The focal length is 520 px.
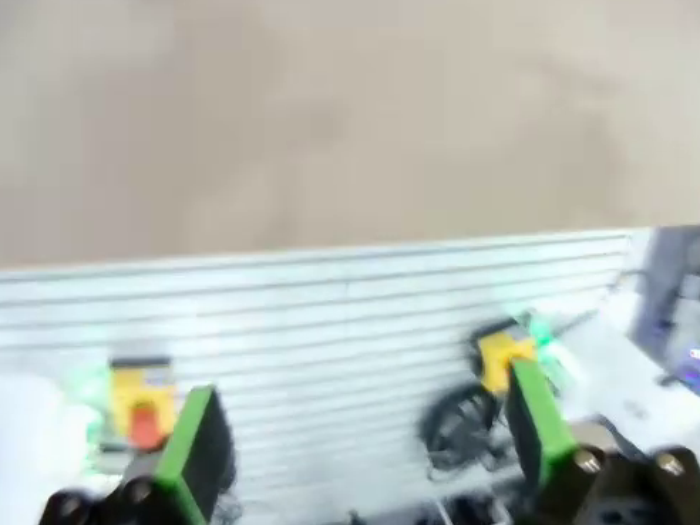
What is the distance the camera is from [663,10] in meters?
0.427

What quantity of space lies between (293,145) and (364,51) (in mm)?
90

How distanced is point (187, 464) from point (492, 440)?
2.744 ft

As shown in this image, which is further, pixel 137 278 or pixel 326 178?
pixel 137 278

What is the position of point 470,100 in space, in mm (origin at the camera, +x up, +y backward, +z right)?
(135, -411, 101)

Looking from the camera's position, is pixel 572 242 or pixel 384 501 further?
pixel 384 501

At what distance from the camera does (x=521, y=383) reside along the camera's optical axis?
0.126 m

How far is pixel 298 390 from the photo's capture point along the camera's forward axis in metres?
0.676

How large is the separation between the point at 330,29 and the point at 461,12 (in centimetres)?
11.0

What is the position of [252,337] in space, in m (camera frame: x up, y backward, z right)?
(-0.092, -0.616, -0.118)

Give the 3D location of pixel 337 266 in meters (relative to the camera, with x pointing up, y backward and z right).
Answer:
(-0.005, -0.608, -0.014)

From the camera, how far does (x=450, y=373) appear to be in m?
0.753

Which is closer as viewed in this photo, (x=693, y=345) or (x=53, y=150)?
(x=53, y=150)

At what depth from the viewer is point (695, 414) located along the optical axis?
0.567m

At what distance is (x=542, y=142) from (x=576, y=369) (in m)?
0.416

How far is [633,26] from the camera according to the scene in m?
0.425

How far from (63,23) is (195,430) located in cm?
30.8

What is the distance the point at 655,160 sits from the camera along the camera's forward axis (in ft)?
1.684

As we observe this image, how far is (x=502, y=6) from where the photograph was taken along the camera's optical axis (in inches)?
14.96

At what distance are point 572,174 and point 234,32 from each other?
350mm

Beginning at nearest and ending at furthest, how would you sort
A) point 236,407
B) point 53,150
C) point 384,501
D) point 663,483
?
point 663,483
point 53,150
point 236,407
point 384,501

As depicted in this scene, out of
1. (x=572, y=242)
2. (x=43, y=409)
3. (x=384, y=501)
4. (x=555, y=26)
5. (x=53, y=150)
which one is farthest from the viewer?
(x=384, y=501)

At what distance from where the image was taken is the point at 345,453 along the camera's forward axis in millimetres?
764
